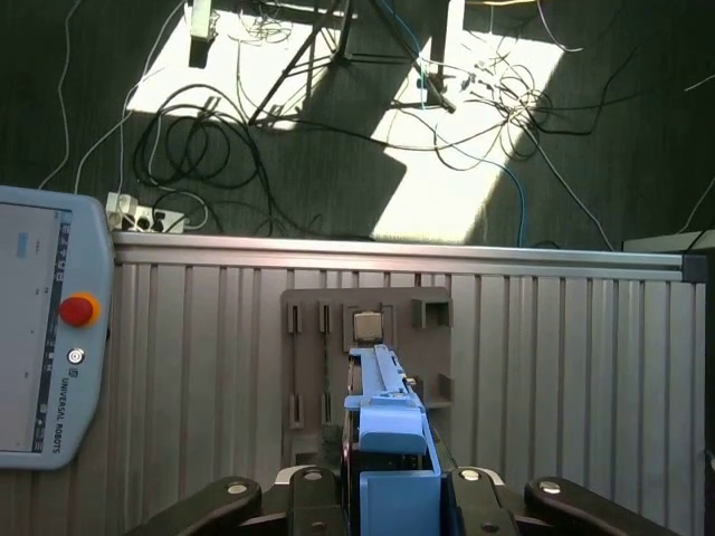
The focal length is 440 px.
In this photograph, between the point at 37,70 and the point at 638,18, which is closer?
the point at 37,70

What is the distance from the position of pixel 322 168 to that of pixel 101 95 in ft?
2.28

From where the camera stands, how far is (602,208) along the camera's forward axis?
60.16 inches

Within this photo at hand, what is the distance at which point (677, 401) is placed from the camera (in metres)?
0.61

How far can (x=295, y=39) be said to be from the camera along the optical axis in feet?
4.57

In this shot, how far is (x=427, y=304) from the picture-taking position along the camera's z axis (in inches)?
21.56

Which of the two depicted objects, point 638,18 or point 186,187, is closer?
point 186,187

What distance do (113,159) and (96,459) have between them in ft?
3.53

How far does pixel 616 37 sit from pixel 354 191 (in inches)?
42.43

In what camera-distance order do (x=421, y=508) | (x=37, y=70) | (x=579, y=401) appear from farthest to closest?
(x=37, y=70), (x=579, y=401), (x=421, y=508)

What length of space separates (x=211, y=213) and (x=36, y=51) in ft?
2.28

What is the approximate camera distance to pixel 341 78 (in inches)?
55.60

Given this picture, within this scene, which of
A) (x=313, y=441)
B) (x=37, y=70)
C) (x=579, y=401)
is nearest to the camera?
(x=313, y=441)

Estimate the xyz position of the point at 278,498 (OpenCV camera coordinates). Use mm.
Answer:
(-19, 54, 106)

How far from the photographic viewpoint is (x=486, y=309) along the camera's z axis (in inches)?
22.60

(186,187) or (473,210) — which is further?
(473,210)

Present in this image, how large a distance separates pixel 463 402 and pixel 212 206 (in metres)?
1.04

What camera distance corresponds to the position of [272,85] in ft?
4.53

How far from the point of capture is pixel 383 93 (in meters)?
1.43

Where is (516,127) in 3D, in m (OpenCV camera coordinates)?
(0.541, -0.497, 1.495)

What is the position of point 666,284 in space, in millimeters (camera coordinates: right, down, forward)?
(433, 15, 612)

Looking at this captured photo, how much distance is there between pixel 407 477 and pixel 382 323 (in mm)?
425

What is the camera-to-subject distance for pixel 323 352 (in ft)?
1.75
